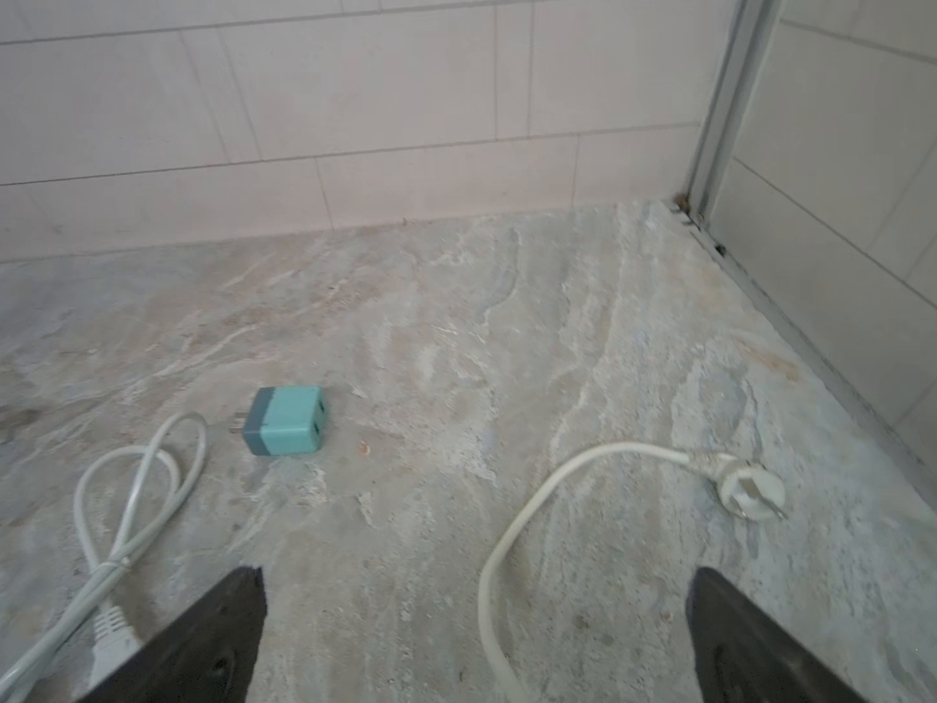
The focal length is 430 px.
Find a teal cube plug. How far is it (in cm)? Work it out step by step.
Pixel: (286, 421)
Opposite edges: (283, 386), (283, 453)
Size in the image = 453 - 386 = 67 px
Real size ≈ 4.4 cm
Distance = focal length × real size / size in the image = 430 × 4.4 / 67 = 28.2 cm
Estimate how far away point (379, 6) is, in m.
0.424
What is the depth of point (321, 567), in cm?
24.9
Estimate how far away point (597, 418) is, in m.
0.311
